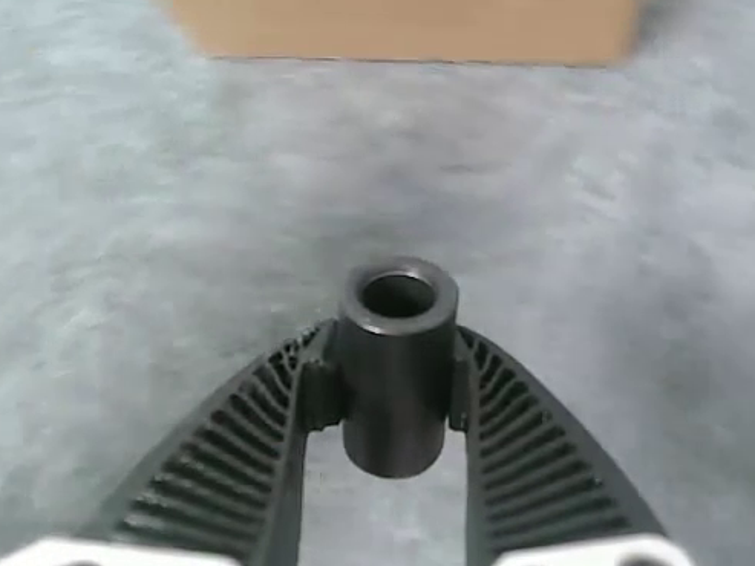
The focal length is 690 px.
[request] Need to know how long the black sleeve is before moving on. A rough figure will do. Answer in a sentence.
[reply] In the real world, the longest dimension of the black sleeve is about 41 millimetres.
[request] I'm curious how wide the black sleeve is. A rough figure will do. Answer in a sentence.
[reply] The breadth of the black sleeve is about 23 millimetres.
